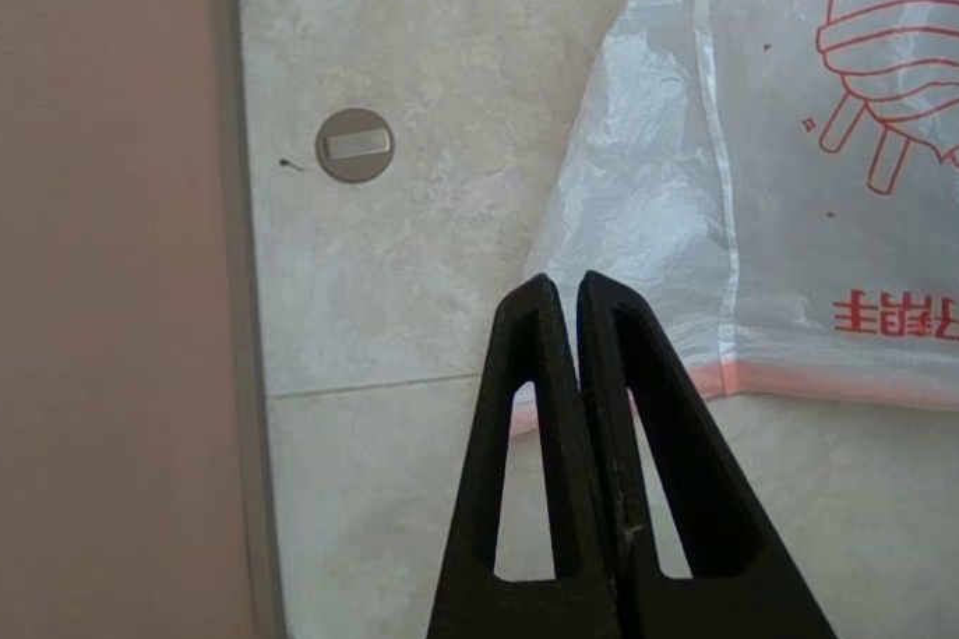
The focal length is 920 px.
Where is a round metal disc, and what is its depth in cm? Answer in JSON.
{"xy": [355, 143], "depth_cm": 69.7}
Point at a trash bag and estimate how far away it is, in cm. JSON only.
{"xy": [789, 189], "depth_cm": 57.5}
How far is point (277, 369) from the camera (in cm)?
65.9
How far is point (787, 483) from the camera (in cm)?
64.1
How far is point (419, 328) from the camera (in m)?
0.67
